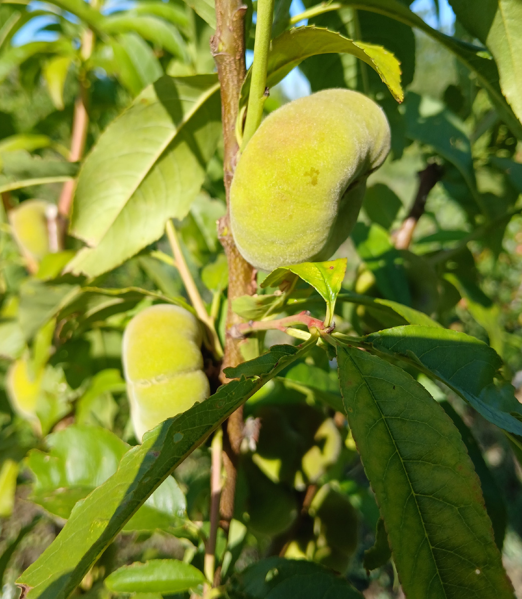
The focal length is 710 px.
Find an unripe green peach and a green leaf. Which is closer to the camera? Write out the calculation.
Unripe green peach: at (306, 177), depth ≈ 17.1 cm
Green leaf: at (145, 170), depth ≈ 22.1 cm
Comparison: 17.1 < 22.1
Closer to the camera: unripe green peach
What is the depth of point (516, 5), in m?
0.18
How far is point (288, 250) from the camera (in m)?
0.18
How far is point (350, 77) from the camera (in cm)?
23.8
